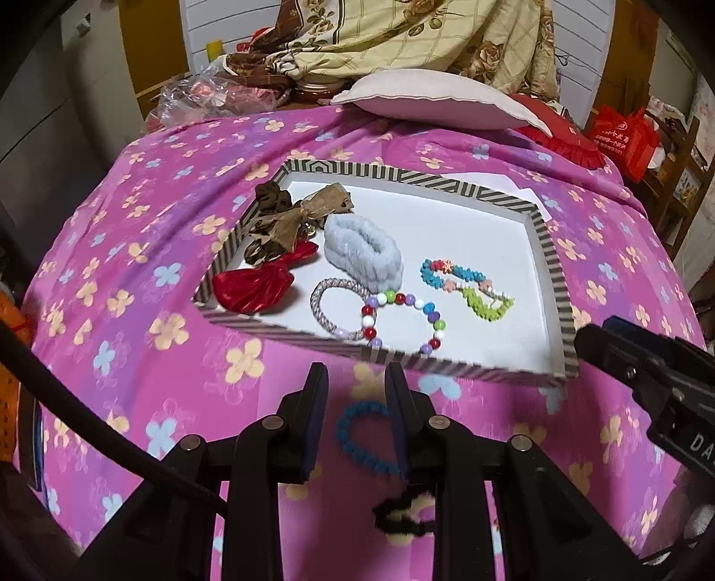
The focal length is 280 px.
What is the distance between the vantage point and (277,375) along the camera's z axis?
0.681ft

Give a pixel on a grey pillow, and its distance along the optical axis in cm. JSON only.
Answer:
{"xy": [433, 103], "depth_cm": 36.6}

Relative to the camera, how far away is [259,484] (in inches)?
2.05

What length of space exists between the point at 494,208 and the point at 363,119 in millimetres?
326

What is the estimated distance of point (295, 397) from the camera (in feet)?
0.312

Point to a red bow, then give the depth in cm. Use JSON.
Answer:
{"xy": [254, 286], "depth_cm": 22.3}

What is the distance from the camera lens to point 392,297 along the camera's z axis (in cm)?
23.3

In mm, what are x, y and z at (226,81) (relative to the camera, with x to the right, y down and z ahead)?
(-397, -662, 559)

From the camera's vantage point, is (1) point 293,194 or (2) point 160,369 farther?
(1) point 293,194

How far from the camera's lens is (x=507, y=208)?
0.987 ft

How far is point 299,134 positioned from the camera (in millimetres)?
406

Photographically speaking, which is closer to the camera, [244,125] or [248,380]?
[248,380]

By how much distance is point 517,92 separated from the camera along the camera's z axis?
641mm

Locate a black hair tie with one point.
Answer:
(402,513)

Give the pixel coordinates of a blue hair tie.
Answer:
[357, 436]

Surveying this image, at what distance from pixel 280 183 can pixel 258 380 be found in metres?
0.237

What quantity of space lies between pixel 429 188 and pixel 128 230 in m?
0.450

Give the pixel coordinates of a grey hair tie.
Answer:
(325, 304)

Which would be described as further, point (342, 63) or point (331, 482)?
point (342, 63)

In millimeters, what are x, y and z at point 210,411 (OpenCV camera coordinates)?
(-119, 90, 187)

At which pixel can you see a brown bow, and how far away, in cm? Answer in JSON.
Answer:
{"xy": [286, 219], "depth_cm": 23.6}

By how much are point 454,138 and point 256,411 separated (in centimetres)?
49.6

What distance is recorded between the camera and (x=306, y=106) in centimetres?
64.0
